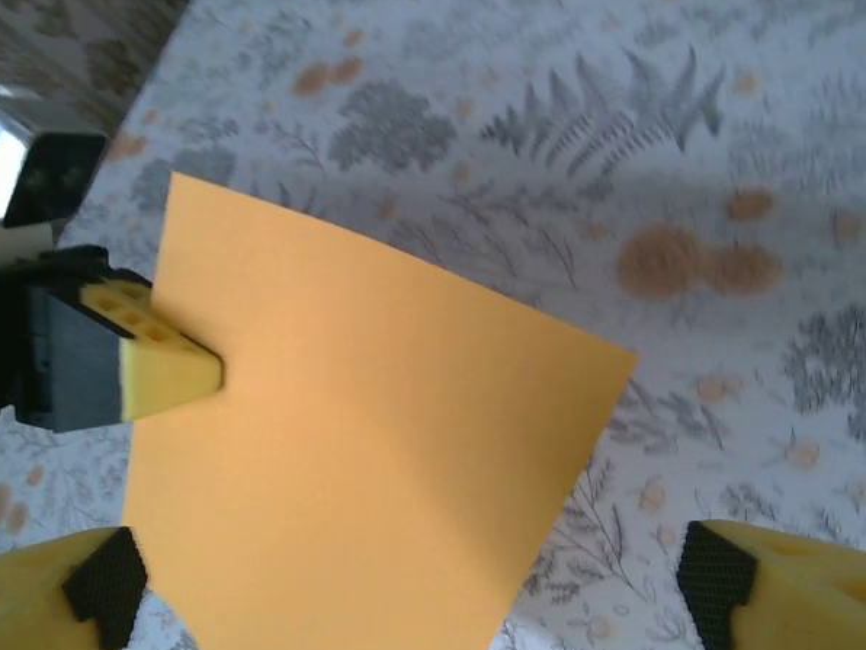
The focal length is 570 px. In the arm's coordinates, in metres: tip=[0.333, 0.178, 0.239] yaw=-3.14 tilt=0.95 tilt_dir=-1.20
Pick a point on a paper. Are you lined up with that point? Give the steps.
Paper: at (372, 451)
Going straight down, the gripper lands at: (618, 573)
Offset right in the picture ≈ -0.056 m
Offset up in the picture ≈ 0.039 m
Picture right, in the arm's axes = (cos(yaw), sin(yaw)) = (cos(-3.14), sin(-3.14)) = (-1.000, -0.002)
Picture up, in the arm's axes = (-sin(yaw), cos(yaw)) = (0.002, -1.000)
Move = offset right × picture right + offset up × picture up = -0.056 × (-1.000, -0.002) + 0.039 × (0.002, -1.000) = (0.056, -0.039) m
Goal = tip + move = (0.333, 0.178) + (0.056, -0.039) = (0.389, 0.139) m
Distance to move = √(0.056² + (-0.039)²) = 0.068 m
Lined up (within 0.02 m)? 0.068 ≥ 0.02, so no
